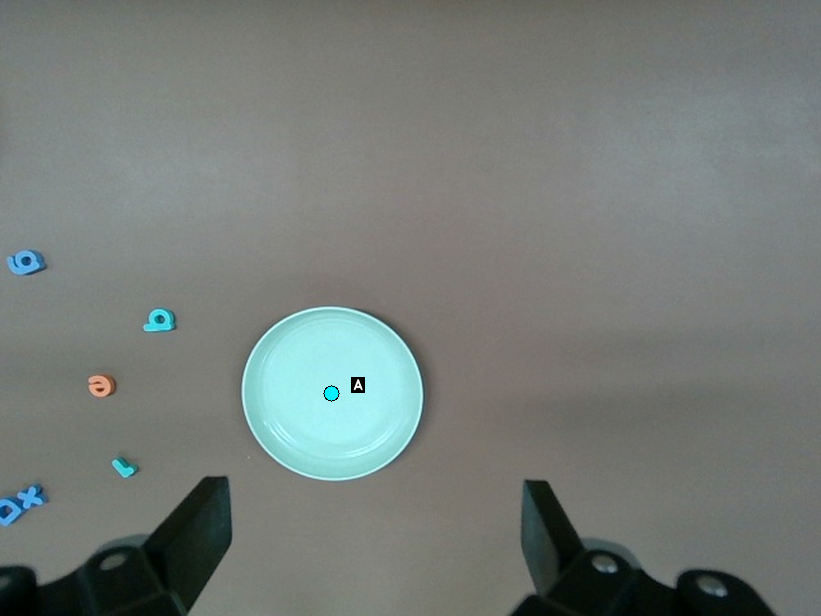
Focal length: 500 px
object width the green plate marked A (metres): 0.201
